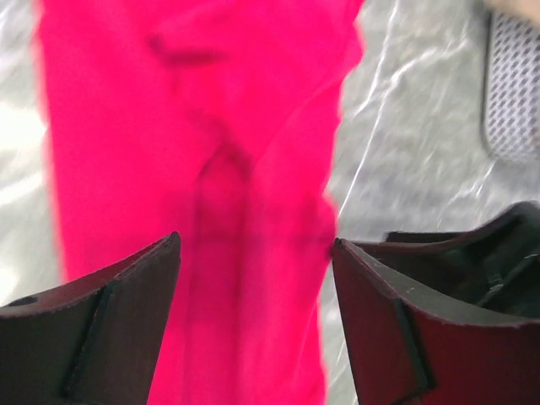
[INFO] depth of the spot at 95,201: 21.9 cm
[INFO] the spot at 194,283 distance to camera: 25.6 cm
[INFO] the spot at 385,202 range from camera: 36.5 cm
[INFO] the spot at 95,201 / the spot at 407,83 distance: 33.6 cm
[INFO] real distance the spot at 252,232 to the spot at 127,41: 16.2 cm
